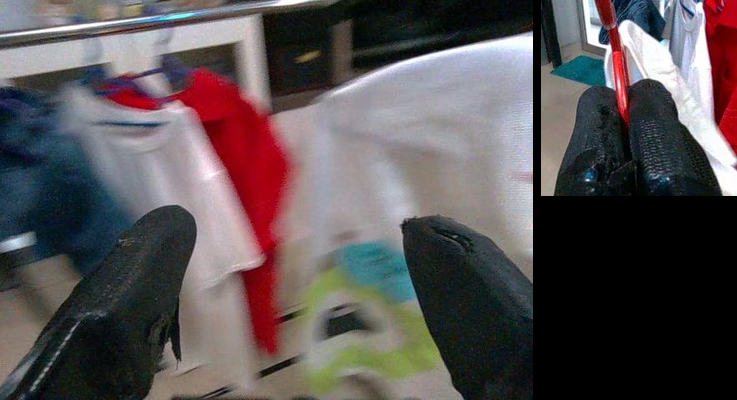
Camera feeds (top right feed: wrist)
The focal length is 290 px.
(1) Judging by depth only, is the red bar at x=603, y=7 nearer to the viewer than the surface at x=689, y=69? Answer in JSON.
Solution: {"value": true}
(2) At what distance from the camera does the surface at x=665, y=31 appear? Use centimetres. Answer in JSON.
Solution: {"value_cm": 71.9}
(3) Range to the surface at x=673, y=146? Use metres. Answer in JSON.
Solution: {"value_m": 0.065}
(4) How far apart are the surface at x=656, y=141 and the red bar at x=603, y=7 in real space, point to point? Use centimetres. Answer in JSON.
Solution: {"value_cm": 4.2}
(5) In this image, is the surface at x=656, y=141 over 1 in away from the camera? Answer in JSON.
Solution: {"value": true}
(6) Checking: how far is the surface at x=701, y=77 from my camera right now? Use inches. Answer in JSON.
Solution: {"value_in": 22.0}
